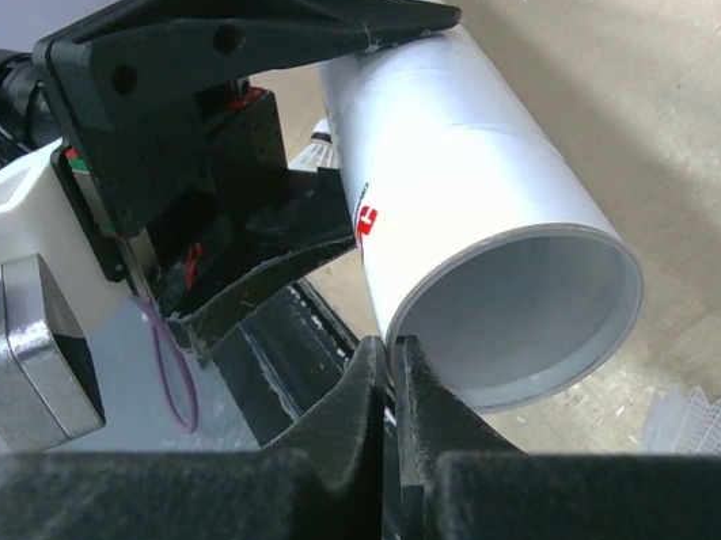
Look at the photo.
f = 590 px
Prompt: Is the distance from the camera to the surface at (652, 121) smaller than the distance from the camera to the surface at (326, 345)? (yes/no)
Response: Yes.

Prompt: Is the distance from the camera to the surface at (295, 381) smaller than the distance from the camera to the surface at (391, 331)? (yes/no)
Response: No.

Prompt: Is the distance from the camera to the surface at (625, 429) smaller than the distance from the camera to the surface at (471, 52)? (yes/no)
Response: No.

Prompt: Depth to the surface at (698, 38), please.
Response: 25.1 centimetres.

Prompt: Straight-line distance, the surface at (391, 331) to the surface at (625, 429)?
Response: 16.9 centimetres.

